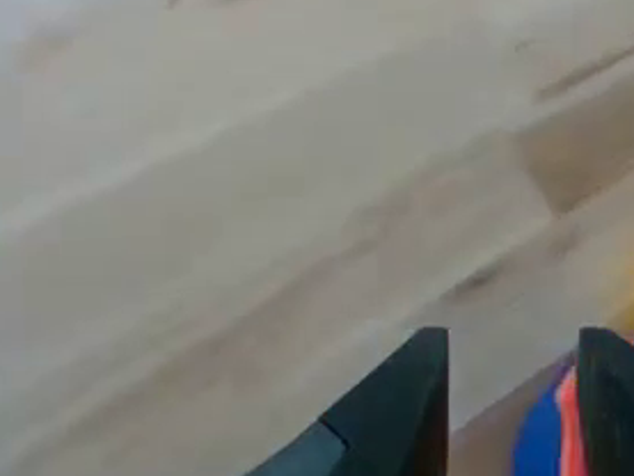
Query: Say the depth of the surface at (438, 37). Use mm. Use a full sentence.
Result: Looking through the camera, the surface at (438, 37) is about 296mm away.
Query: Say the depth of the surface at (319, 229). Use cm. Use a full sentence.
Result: Along the camera's viewing axis, the surface at (319, 229) is 27.3cm out.
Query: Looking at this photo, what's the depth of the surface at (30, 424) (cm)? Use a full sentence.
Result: The camera sees the surface at (30, 424) at a depth of 24.9cm.
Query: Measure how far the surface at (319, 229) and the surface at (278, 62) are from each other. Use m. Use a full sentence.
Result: The real-world distance between the surface at (319, 229) and the surface at (278, 62) is approximately 0.066m.
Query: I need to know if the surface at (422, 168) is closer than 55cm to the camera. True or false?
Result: True.
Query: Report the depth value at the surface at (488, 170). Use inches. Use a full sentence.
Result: The surface at (488, 170) lies at roughly 11.2in from the camera.
